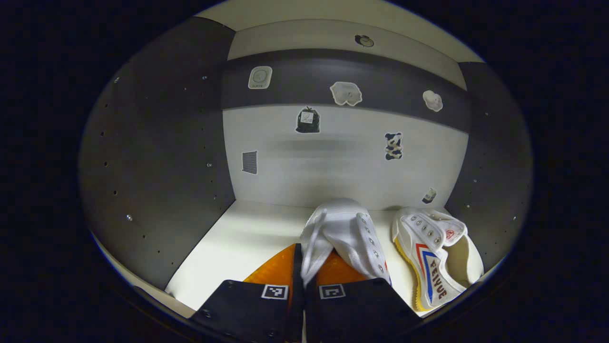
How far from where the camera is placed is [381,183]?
25.3cm

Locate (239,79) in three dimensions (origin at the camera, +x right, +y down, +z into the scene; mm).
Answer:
(-104, -174, 187)

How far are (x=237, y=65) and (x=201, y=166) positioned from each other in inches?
7.78

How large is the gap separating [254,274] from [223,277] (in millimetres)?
118

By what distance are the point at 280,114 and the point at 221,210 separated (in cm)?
22.4

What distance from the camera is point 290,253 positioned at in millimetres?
108

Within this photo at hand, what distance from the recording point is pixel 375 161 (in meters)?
0.234

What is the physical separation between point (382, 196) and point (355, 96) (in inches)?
8.24

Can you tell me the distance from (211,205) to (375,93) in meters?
0.335

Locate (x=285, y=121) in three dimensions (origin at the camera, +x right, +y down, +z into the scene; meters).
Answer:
(-0.027, -0.091, 0.219)

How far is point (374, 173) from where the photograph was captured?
0.244 meters

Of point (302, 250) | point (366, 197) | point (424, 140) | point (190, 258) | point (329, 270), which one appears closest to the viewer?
point (329, 270)

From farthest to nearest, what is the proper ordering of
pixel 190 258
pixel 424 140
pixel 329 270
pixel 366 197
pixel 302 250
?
pixel 366 197 → pixel 424 140 → pixel 190 258 → pixel 302 250 → pixel 329 270

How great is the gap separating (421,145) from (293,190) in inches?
10.03

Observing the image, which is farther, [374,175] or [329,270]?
[374,175]

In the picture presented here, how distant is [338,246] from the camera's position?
0.105 m

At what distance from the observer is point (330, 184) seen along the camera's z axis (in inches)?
10.43

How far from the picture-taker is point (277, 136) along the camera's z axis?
0.762ft

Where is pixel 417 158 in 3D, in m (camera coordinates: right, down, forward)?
(0.206, -0.032, 0.217)

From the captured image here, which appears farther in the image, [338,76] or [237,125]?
[237,125]

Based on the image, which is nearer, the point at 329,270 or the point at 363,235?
the point at 329,270

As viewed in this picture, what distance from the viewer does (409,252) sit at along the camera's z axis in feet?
0.458

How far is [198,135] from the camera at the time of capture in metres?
0.179
